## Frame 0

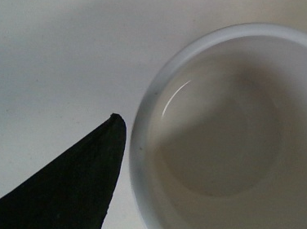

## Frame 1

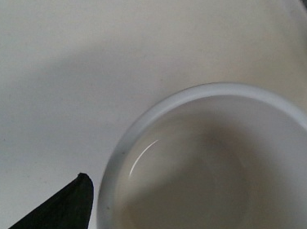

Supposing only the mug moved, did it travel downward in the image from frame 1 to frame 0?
no
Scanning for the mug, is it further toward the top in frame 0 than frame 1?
yes
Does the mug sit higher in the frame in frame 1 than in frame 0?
no
